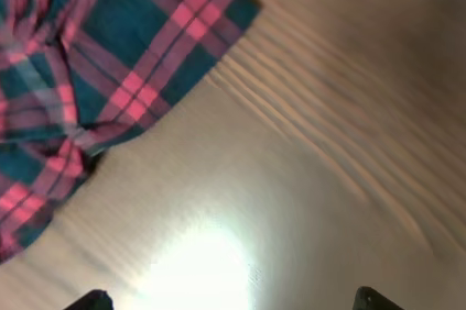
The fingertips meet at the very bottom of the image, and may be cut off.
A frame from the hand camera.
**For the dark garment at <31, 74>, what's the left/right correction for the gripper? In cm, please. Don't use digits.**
Left sixteen centimetres

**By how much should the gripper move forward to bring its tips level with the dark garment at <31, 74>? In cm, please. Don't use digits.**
Twenty-four centimetres

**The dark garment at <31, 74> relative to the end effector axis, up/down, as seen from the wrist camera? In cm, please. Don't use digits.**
Up two centimetres

